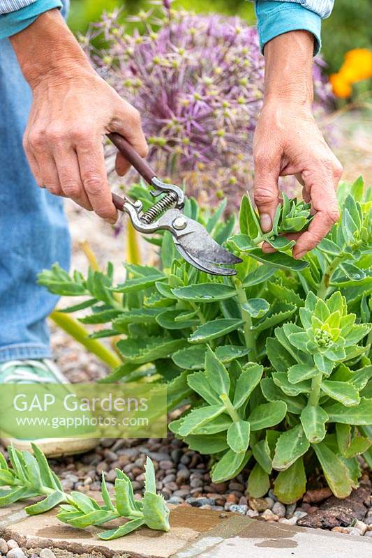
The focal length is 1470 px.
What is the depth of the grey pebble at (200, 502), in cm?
182.4
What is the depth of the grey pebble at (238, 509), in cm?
178.8
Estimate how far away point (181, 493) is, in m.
1.87
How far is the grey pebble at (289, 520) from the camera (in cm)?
175.0
